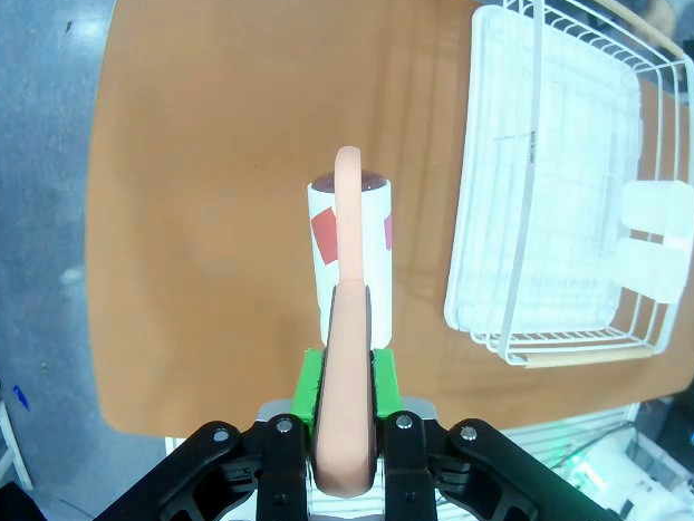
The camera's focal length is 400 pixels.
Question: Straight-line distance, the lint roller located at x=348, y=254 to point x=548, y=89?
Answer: Best guess: 46.5 cm.

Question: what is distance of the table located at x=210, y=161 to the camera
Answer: I'd say 40.4 cm.

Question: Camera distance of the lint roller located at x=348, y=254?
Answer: 16.3 cm, roughly.

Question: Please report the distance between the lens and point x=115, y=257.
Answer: Maybe 40.0 cm.

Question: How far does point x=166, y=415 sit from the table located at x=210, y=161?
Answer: It comes to 31.1 cm.

